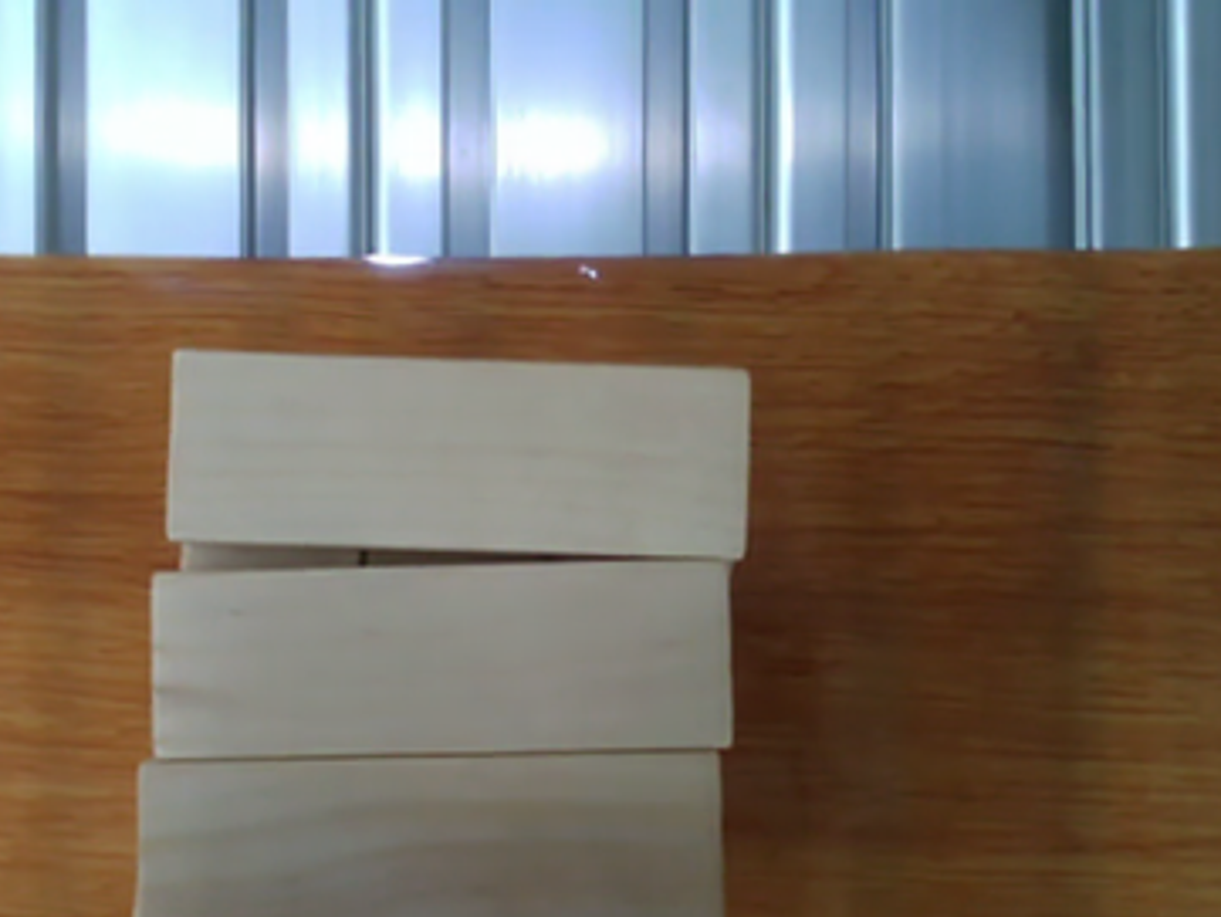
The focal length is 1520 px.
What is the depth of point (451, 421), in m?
0.20
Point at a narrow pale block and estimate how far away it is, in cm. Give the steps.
Pixel: (404, 455)
Edges: (169, 445), (744, 465)
Size in pixels = √((744 - 169)² + (465 - 445)²) = 575 px
True size ≈ 7.5 cm
Distance = focal length × true size / size in pixels = 1520 × 7.5 / 575 = 19.8 cm
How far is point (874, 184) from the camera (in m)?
0.30
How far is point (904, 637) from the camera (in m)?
0.30
